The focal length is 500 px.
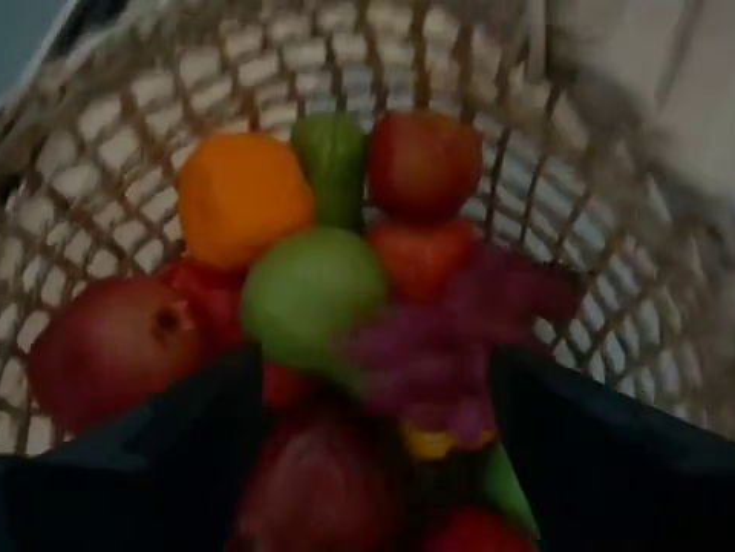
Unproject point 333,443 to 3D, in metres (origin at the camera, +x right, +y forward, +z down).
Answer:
(-0.016, 0.222, 0.076)

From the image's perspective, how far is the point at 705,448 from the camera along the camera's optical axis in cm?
6.4

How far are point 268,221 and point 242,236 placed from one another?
0.014 meters

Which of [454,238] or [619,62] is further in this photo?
[619,62]

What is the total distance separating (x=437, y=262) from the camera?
0.240 meters

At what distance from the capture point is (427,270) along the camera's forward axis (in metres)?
0.239

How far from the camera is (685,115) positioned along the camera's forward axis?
0.381 metres

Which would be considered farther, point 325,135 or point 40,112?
point 325,135

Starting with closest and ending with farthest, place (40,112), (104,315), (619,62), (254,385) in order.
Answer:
(254,385) < (40,112) < (104,315) < (619,62)

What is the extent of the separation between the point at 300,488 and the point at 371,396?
5.6cm

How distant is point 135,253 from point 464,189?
7.00 inches

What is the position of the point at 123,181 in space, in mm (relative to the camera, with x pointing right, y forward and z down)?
(-121, 239, -47)

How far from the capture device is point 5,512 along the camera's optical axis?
0.033 m

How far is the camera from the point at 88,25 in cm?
33.3

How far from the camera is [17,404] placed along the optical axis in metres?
0.217

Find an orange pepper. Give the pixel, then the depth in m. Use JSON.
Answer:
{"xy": [241, 193], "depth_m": 0.229}

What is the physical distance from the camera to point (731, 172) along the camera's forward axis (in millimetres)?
378

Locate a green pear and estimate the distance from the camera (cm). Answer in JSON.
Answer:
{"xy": [303, 284], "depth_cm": 20.8}

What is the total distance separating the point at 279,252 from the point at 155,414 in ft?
0.495
